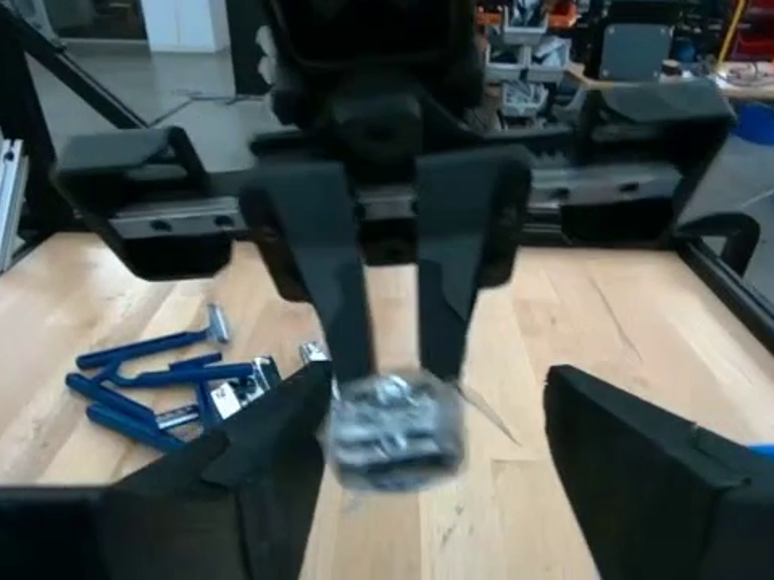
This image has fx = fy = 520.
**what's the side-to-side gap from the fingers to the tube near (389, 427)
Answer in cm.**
0.9 centimeters to the left

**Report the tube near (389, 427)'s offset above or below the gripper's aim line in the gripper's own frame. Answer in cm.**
0.8 centimeters down

